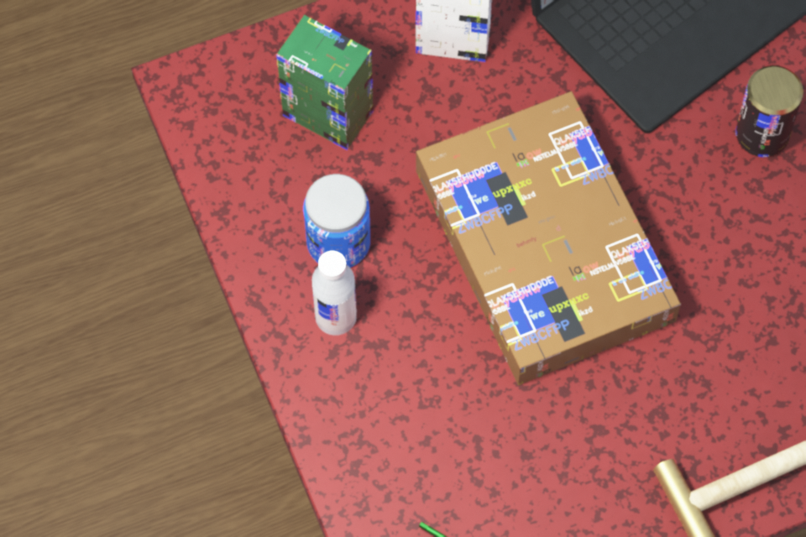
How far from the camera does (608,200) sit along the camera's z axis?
2997 mm

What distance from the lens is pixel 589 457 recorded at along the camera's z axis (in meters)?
2.93

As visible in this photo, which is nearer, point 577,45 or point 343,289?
point 343,289

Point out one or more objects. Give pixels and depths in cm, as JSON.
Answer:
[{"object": "can", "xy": [769, 111], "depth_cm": 297.1}, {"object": "bottle", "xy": [334, 294], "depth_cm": 288.4}]

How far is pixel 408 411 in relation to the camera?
9.684 feet

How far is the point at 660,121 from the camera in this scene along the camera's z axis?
3088 millimetres

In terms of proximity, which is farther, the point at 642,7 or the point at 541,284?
the point at 642,7

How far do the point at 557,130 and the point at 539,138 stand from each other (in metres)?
0.02

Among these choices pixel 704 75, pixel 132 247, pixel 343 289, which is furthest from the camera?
pixel 132 247

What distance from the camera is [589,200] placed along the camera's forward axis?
9.833 ft

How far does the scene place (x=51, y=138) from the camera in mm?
4125

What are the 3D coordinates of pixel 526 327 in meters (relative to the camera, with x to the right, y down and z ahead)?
(0.144, 0.069, 2.932)

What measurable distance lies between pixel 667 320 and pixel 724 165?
22.7 cm

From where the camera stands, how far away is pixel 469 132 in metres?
3.03

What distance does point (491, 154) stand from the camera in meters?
3.02

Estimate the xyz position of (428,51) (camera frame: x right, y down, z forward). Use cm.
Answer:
(3.2, -26.9, 313.1)

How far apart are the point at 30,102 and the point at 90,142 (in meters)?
0.12

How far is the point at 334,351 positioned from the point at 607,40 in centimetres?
52.7
